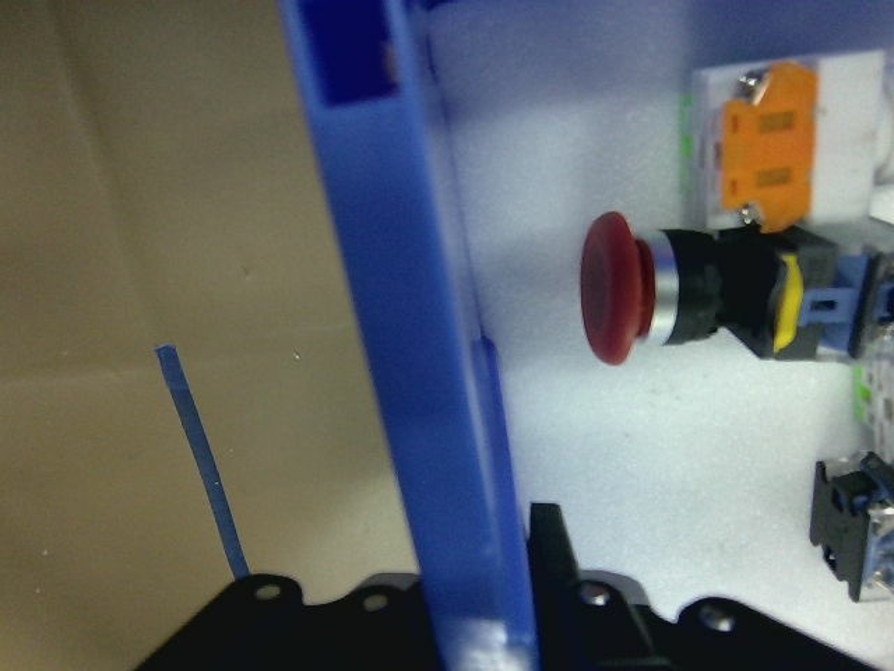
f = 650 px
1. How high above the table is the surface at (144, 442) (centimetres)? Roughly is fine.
0 centimetres.
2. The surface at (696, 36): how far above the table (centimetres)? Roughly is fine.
6 centimetres.
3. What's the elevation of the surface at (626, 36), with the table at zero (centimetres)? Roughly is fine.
6 centimetres.
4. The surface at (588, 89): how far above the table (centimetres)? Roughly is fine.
6 centimetres.
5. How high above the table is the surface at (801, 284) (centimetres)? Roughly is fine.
11 centimetres.
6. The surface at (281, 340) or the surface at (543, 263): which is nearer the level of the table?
The surface at (281, 340).
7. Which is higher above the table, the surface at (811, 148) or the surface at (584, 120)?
The surface at (811, 148).
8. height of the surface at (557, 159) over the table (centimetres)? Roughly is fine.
6 centimetres.
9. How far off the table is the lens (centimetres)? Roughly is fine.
27 centimetres.
